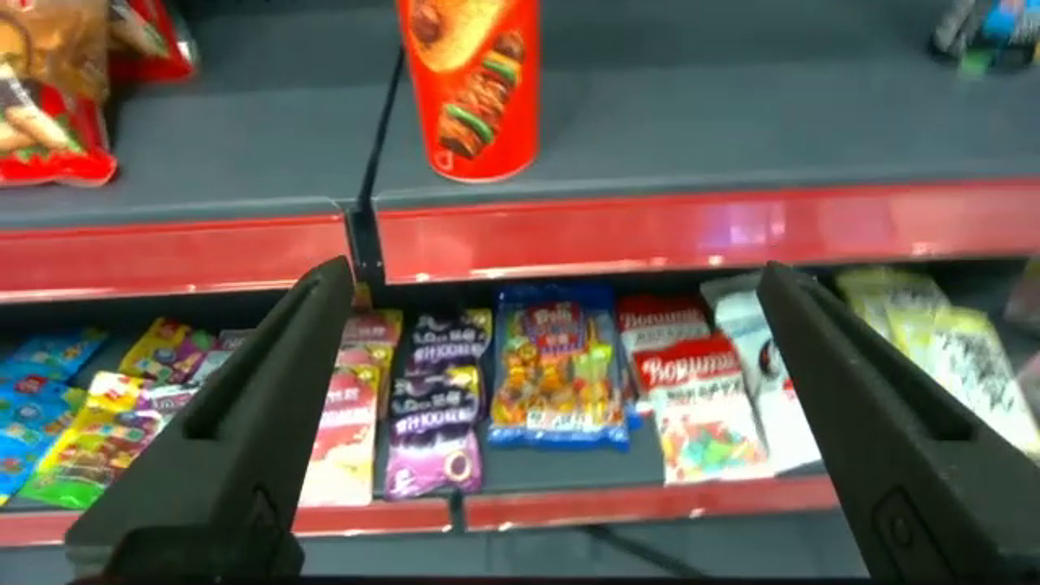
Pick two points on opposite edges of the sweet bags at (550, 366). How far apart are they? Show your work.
True size ~ 15.0 cm
Opposite edges: (496, 366), (619, 366)
Size in the image = 619 - 496 = 123 px
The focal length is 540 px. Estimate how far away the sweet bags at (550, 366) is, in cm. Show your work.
Distance = focal length * true size / size in the image = 540 * 15.0 / 123 = 65.9 cm
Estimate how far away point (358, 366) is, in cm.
65.3
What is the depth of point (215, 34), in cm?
44.6
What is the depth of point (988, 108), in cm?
32.5
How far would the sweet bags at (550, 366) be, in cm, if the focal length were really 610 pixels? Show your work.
Distance = focal length * true size / size in the image = 610 * 15.0 / 123 = 74.4 cm
